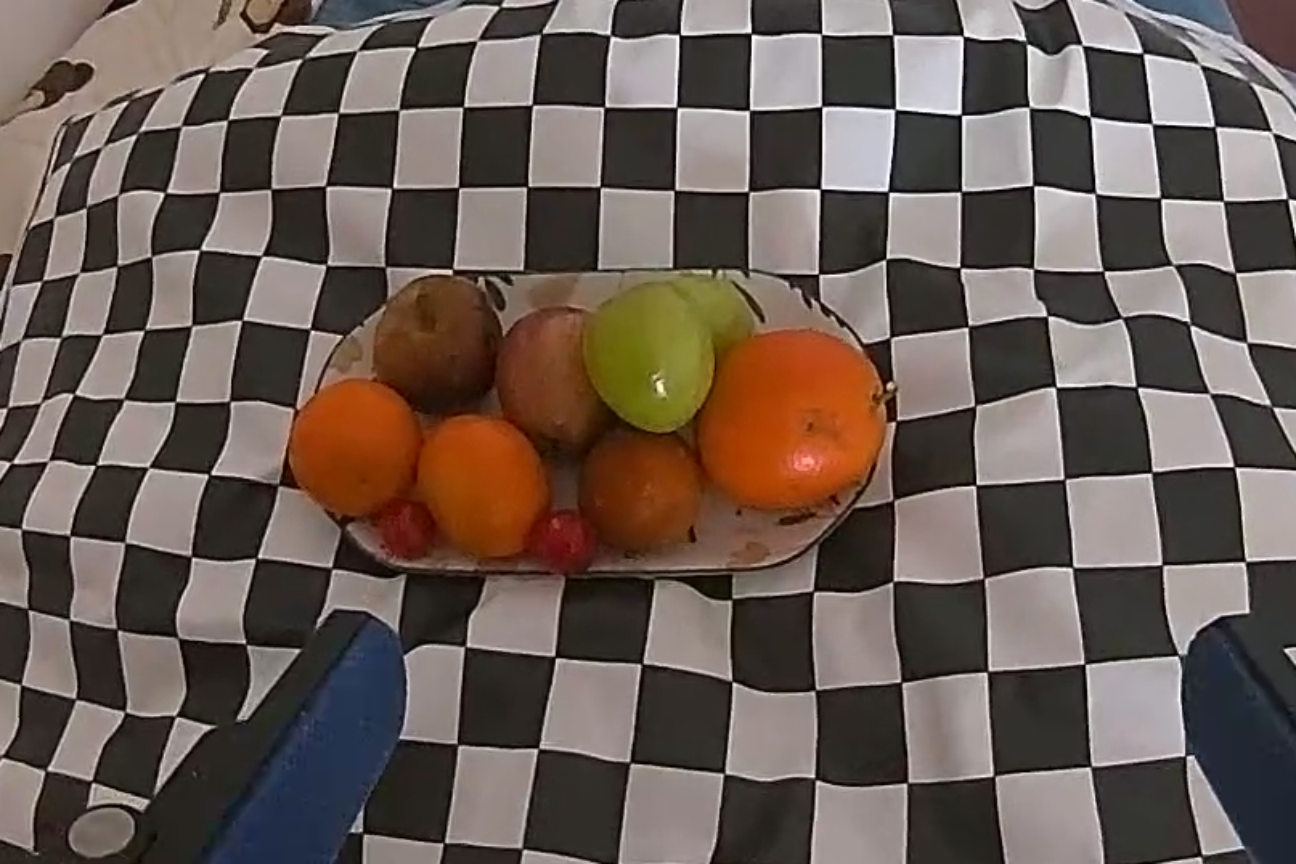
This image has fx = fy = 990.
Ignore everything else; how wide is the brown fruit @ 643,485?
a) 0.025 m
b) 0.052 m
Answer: b
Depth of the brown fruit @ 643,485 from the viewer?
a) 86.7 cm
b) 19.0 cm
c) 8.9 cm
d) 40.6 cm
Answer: d
